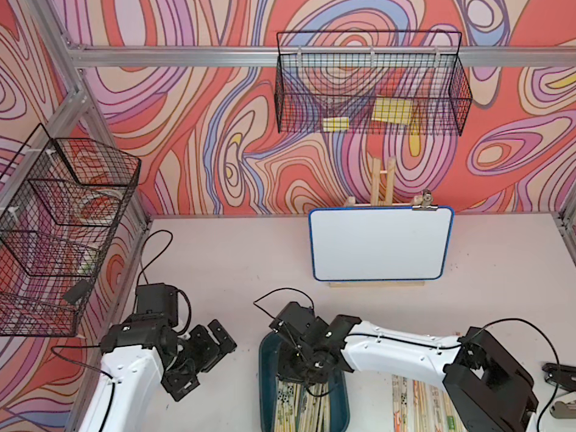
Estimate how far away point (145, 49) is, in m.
0.914
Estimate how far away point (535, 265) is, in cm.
112.6
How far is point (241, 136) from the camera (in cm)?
108.0
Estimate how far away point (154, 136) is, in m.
1.074
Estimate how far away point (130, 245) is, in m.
1.220
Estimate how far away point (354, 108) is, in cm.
102.6
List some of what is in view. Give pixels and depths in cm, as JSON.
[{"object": "red green chopstick pack", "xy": [422, 396], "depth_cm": 90.2}, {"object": "metal binder clip", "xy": [422, 202], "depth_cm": 88.3}, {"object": "white board blue frame", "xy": [366, 244], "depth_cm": 96.4}, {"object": "yellow note small", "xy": [329, 125], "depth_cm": 84.4}, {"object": "yellow note large", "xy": [387, 109], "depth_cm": 91.3}, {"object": "wooden easel", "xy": [375, 203], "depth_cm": 91.6}]
